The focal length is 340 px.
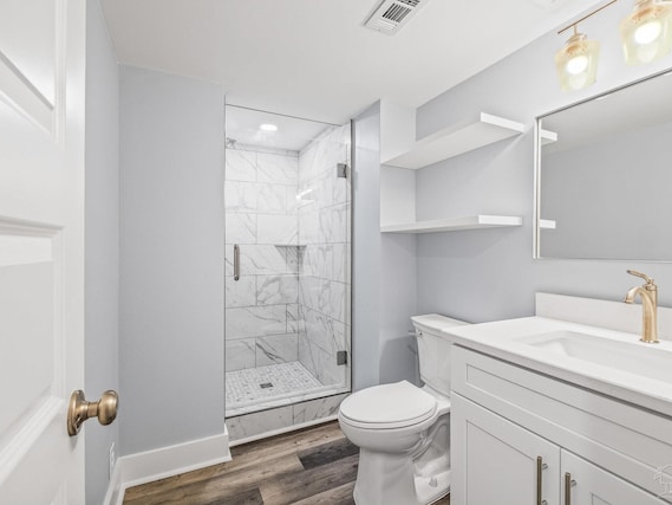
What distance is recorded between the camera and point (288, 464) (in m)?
1.99

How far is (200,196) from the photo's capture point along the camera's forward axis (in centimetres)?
205

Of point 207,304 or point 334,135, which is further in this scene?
point 334,135

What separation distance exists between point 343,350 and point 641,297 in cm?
194

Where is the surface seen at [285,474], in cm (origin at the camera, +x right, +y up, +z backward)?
(-28, -123, -190)

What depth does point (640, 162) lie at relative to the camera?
1.29m

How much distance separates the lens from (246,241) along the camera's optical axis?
3207 millimetres

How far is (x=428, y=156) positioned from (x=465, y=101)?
38cm

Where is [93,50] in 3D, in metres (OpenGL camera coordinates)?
(-0.95, 0.79, -1.37)

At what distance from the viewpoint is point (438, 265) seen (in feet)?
7.45

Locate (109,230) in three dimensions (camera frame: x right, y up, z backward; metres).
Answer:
(-1.08, 0.11, -1.66)

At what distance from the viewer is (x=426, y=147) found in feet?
6.52

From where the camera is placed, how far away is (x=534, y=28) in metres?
1.58

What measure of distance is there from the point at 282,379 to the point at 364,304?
1.16 m

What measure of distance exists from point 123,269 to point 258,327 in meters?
1.57

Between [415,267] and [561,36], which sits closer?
[561,36]

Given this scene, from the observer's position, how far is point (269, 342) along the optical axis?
10.8 feet

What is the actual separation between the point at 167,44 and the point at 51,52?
4.94 ft

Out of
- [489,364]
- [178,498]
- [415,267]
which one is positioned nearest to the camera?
[489,364]

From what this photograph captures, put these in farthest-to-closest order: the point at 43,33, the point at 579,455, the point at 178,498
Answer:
1. the point at 178,498
2. the point at 579,455
3. the point at 43,33

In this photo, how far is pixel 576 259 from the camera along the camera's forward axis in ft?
4.86

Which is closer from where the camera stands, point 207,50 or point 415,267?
point 207,50

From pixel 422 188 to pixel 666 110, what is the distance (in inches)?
53.2
